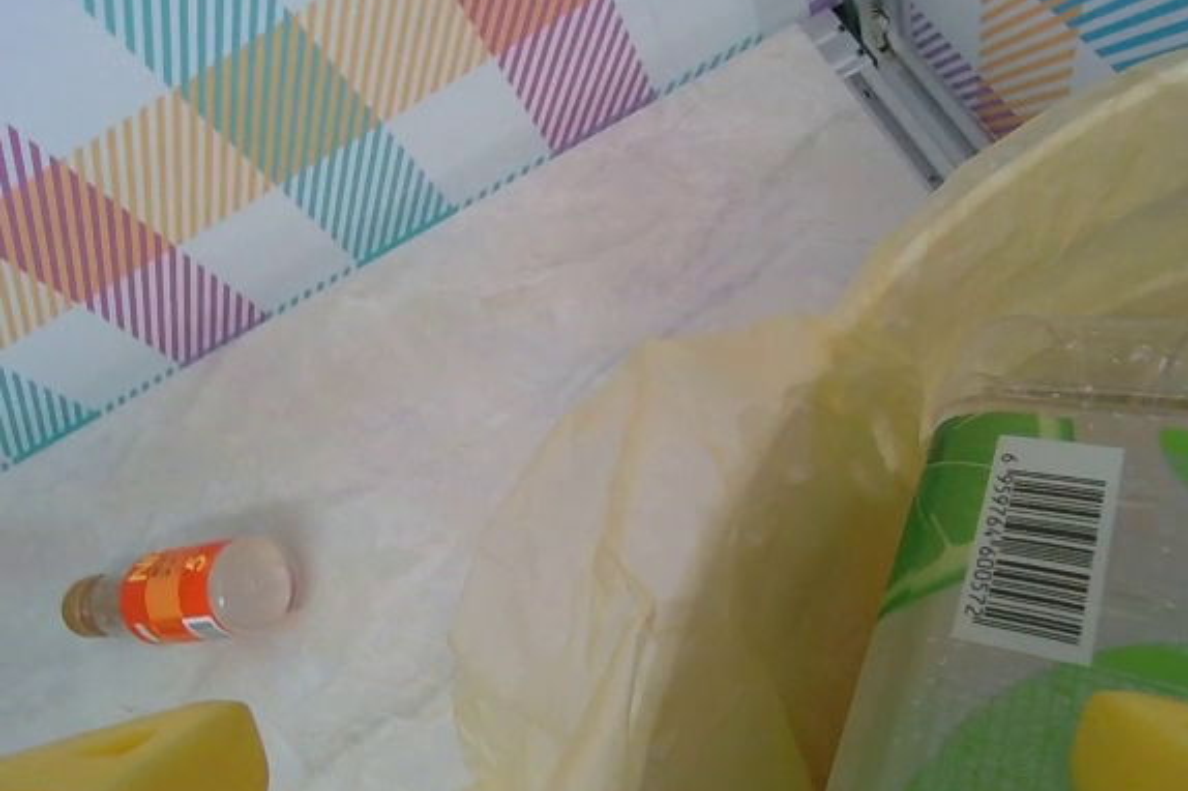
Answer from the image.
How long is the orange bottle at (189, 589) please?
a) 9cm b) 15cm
b) 15cm
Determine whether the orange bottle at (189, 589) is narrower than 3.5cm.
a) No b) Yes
a) No
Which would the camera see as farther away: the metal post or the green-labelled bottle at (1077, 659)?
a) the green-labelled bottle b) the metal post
b) the metal post
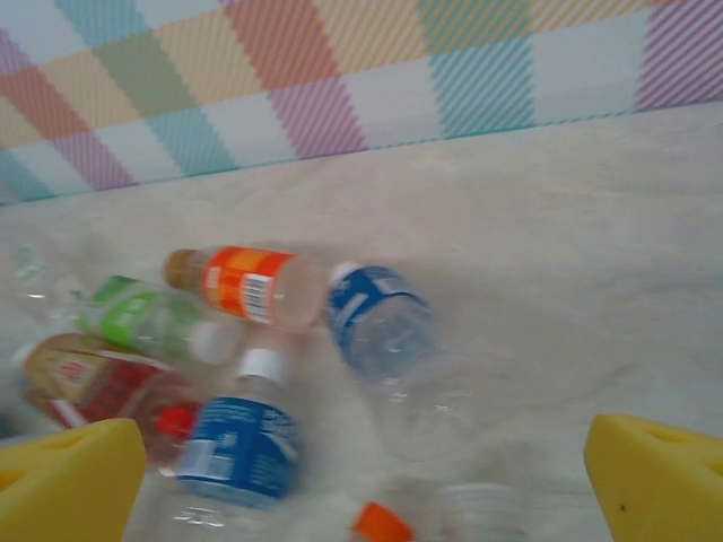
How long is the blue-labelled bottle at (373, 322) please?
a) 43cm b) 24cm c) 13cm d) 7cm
c) 13cm
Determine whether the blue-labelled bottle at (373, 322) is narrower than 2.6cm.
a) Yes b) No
b) No
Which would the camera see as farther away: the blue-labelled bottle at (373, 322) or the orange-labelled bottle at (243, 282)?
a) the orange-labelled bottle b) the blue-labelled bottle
a) the orange-labelled bottle
